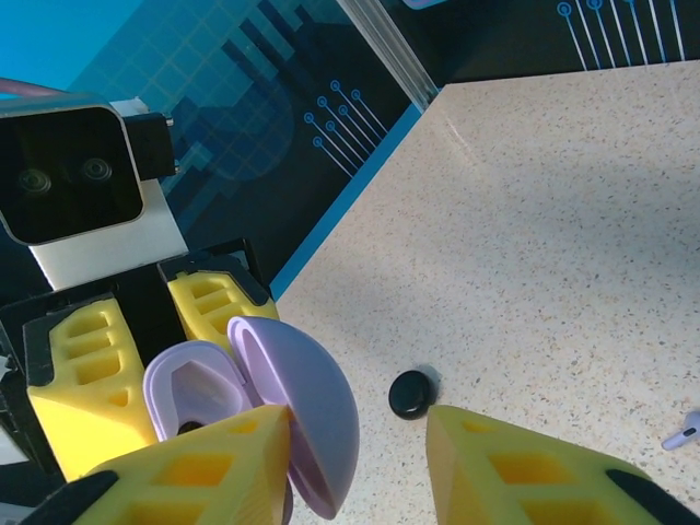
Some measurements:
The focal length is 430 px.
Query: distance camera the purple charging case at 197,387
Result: The purple charging case at 197,387 sits about 9.8 cm away.
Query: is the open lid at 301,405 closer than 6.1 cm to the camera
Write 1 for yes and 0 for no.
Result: 0
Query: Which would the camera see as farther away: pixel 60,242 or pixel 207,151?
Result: pixel 207,151
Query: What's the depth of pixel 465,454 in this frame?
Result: It's about 6.7 cm away.
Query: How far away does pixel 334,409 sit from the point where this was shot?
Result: Around 9.5 cm.
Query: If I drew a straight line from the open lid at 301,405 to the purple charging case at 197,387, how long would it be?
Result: They're about 2.6 cm apart.
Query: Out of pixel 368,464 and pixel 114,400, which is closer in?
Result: The nearer one is pixel 114,400.
